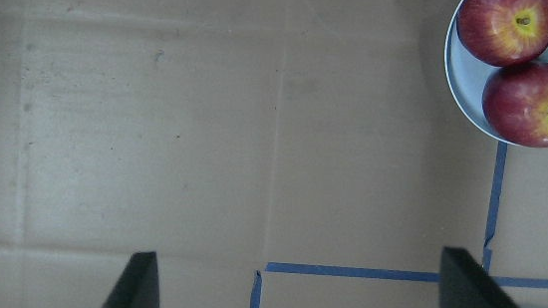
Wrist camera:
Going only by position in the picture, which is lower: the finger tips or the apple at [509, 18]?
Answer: the finger tips
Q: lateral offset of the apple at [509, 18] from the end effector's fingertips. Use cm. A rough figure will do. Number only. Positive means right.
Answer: +20
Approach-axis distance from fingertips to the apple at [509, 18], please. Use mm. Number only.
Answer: 242
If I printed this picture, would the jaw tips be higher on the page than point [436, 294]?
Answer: yes
